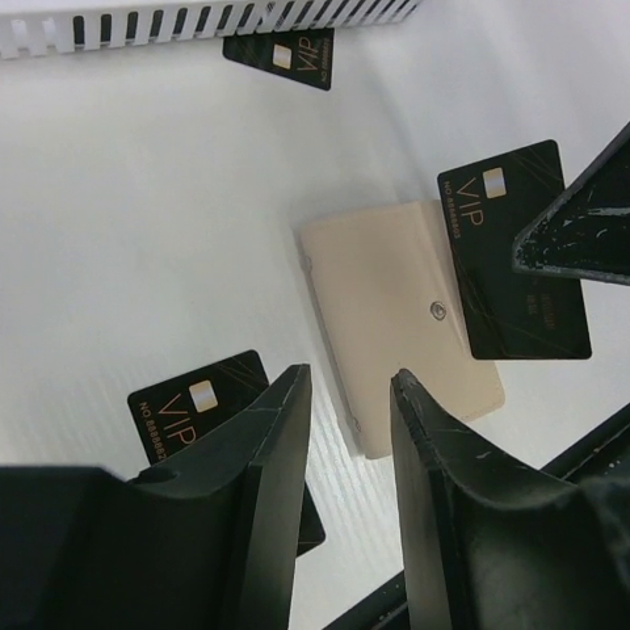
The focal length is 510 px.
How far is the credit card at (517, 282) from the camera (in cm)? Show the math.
Real size: about 8.3 cm
Opposite edges: (496, 157), (530, 359)
Apparent size = sqrt((530 - 496)^2 + (359 - 157)^2) = 205 px
Depth = focal length * real size / apparent size = 510 * 8.3 / 205 = 20.6 cm
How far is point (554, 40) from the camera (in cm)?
33.0
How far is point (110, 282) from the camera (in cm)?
19.4
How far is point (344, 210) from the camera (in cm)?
24.3
